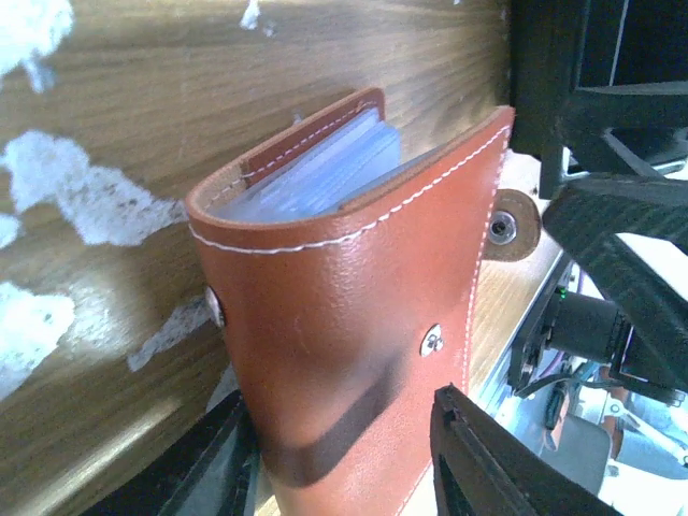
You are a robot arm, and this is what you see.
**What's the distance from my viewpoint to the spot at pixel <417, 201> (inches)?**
The range from the camera to the spot at pixel <417, 201> is 2.9 inches.

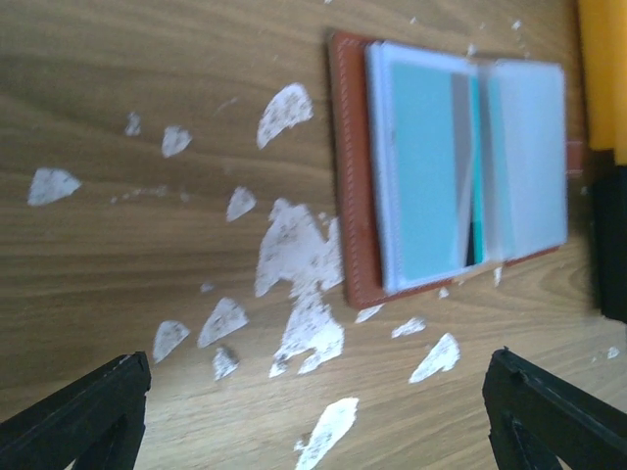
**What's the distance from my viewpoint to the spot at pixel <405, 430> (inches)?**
The range from the camera to the spot at pixel <405, 430> is 6.7 inches.

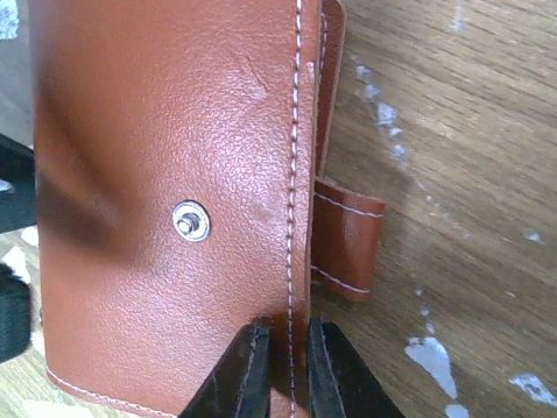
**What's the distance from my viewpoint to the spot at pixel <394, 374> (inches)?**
The range from the camera to the spot at pixel <394, 374> is 3.9 inches.

